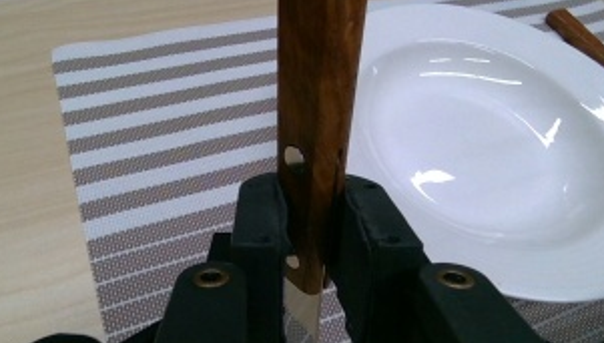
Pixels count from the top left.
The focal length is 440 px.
Of the knife at pixel column 316, row 101 and the surface at column 249, row 167, which sits deeper in the scene?
The surface at column 249, row 167.
Tell me the distance from the viewpoint to the surface at column 532, row 57. In cm, please.
29.8 cm.
From the camera's point of view, is the surface at column 153, row 177 more than 9 cm away?
Yep.
Depth reading at the surface at column 35, row 313 in cm?
18.6 cm.
What distance is the surface at column 41, row 333 from the camera at in cm?
18.2 cm.
What is the distance between the camera and the surface at column 155, row 289 in cm?
20.1 cm.
So how far away from us is the surface at column 43, row 87 in this picture in cm?
26.4 cm.
dist the surface at column 155, row 289 to the knife at pixel column 316, row 101 in cm?
15.6 cm.
